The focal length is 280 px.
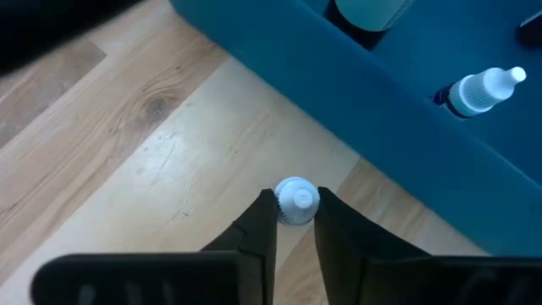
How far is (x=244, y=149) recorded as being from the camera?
0.455 feet

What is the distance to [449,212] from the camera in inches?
5.16

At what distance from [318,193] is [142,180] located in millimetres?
83

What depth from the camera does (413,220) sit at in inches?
5.69

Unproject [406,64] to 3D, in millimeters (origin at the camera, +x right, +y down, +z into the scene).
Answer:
(80, -54, 163)

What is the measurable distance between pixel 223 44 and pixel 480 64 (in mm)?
159

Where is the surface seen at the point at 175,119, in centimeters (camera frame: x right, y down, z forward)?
(-4.9, -1.8, 13.7)

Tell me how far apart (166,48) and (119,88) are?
3.1 cm

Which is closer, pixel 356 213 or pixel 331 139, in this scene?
pixel 356 213

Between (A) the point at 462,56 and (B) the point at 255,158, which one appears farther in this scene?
(A) the point at 462,56

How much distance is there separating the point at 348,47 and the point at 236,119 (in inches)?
2.82

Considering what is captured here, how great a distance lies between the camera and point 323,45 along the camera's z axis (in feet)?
0.30

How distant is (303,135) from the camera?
14.5 centimetres

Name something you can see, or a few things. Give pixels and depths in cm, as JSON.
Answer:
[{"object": "small white cap", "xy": [295, 201], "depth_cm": 9.6}]

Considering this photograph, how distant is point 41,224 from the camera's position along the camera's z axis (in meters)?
0.12

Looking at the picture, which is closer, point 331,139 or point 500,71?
point 500,71

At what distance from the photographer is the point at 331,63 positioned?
0.10 metres

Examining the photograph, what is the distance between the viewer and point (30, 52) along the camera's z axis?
0.13 metres
